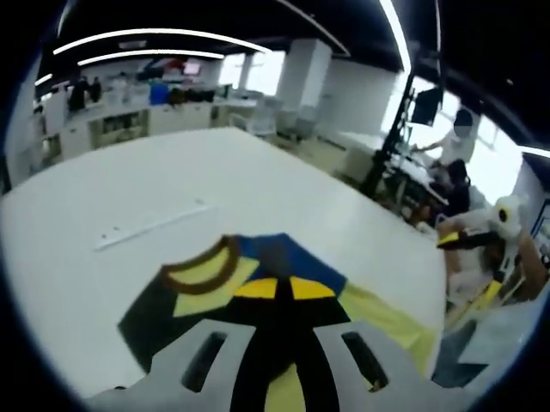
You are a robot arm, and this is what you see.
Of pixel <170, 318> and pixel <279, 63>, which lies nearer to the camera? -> pixel <170, 318>
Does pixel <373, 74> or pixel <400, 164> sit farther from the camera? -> pixel <373, 74>
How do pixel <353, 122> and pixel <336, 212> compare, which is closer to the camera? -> pixel <336, 212>
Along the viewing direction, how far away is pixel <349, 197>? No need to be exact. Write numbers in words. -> fifty-six centimetres
